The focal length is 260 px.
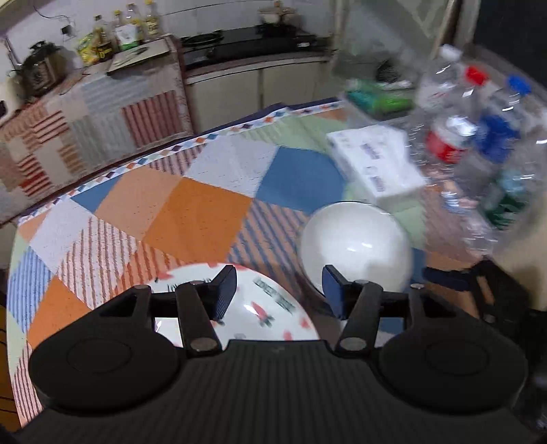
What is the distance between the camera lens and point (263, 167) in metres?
0.396

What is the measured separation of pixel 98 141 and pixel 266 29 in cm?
102.1

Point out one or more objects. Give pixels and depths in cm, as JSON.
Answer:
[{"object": "printed plate", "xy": [246, 308], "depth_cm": 23.8}]

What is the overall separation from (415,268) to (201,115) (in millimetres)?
1141

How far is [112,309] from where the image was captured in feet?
0.237

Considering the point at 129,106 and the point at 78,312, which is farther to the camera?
the point at 129,106

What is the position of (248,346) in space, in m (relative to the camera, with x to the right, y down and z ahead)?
(-0.007, 0.035, 0.059)

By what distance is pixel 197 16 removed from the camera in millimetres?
1069

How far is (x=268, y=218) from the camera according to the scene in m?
0.337

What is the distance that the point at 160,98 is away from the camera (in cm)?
96.7

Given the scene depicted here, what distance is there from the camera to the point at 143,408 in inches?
1.34

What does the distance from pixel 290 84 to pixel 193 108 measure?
1.682ft

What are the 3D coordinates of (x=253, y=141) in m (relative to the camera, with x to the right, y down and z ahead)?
(-0.041, -0.122, 0.436)

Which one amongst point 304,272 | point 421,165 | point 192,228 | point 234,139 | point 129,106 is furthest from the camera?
point 129,106

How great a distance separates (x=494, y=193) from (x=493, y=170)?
3.1cm

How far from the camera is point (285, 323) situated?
221 mm

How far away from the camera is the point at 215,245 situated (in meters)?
0.312

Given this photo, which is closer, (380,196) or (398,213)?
(380,196)
